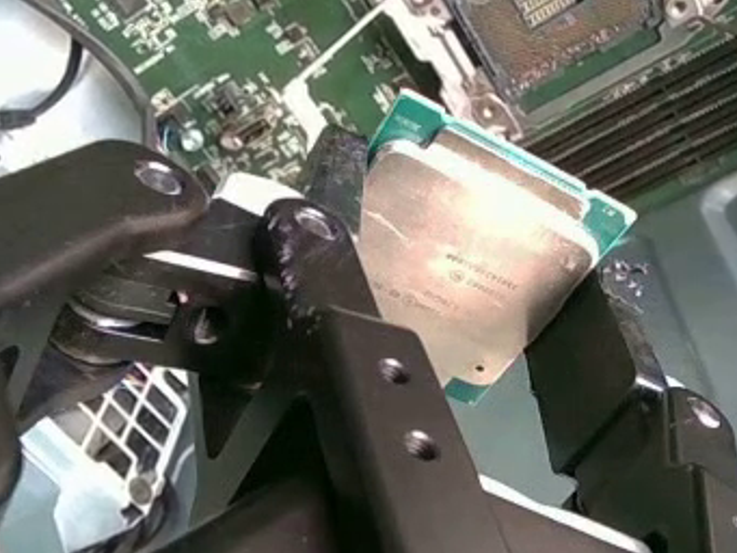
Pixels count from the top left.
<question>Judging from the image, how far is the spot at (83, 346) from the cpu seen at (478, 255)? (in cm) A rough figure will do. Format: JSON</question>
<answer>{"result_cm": 7}</answer>
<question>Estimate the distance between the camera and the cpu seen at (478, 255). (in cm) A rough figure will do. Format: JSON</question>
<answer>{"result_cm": 14}</answer>
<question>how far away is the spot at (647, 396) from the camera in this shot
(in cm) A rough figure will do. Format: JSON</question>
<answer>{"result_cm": 12}</answer>
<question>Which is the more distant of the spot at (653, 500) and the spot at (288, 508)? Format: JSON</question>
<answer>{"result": "spot at (653, 500)"}</answer>
